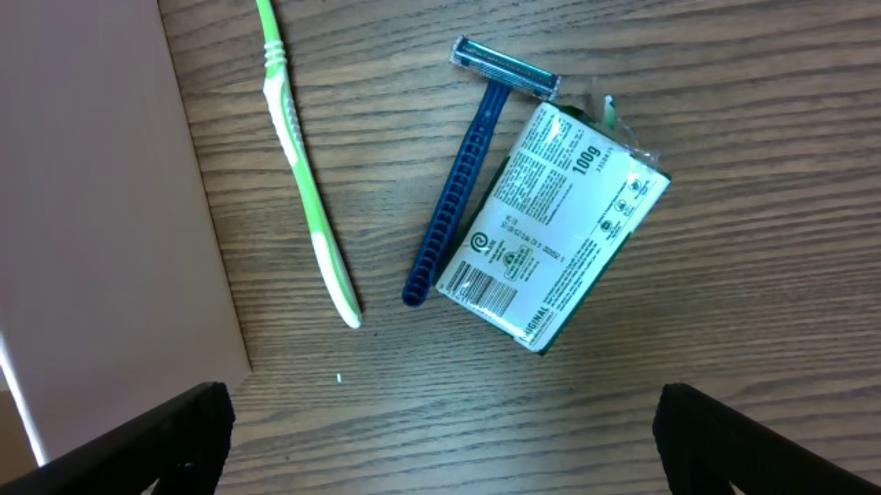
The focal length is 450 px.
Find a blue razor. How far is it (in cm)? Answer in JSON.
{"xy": [510, 73], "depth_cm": 17.2}
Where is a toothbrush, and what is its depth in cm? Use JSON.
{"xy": [277, 87], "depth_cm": 18.9}
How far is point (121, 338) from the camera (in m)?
0.153
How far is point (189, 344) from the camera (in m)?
0.187
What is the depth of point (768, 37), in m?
0.173
